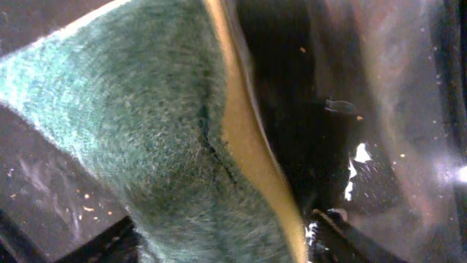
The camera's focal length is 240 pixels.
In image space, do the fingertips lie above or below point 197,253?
above

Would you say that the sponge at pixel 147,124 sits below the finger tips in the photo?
no

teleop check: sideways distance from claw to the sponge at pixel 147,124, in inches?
left 1.1

